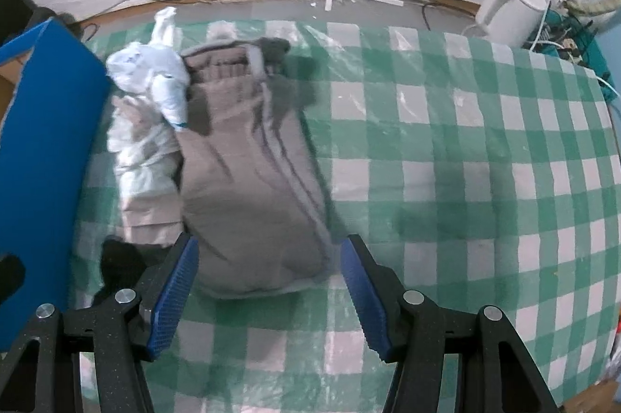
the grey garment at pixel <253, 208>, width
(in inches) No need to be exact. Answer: around 4in
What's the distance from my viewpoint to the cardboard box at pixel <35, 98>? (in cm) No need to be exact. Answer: around 19cm
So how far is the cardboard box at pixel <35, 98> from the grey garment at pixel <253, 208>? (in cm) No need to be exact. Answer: around 21cm
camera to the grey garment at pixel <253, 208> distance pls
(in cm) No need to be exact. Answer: around 20cm
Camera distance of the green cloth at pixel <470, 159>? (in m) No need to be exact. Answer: around 0.21m
